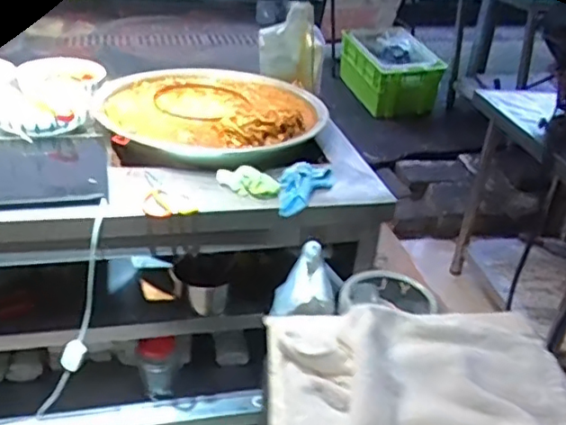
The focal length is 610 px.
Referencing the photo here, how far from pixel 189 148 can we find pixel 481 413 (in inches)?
35.99

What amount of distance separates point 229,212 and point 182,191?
0.376 ft

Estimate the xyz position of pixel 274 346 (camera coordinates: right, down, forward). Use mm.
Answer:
(-10, 158, 716)

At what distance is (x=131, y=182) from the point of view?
1.27 metres

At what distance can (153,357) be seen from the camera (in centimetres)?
151.4

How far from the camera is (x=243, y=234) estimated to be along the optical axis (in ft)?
4.22

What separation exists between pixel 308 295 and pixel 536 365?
0.65m

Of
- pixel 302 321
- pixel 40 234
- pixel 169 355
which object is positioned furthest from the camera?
pixel 169 355

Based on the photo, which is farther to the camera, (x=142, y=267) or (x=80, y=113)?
(x=142, y=267)

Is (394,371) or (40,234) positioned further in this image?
(40,234)

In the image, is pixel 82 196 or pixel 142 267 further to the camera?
pixel 142 267

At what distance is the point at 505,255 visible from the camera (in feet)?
8.06

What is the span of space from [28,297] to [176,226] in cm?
51.8

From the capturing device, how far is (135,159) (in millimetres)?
1386

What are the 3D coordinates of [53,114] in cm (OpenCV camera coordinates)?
(-53.1, -22.6, 140.4)

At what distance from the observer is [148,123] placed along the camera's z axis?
1.49m

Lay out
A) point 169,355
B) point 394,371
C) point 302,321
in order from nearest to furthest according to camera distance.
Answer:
1. point 394,371
2. point 302,321
3. point 169,355

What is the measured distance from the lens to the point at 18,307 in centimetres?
147.2

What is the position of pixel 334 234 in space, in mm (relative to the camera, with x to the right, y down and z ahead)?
(115, 49, 1362)

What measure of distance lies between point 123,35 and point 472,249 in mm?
1614

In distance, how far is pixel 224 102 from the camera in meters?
1.63

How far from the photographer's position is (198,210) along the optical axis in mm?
1207

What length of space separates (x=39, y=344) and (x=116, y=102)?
0.63m
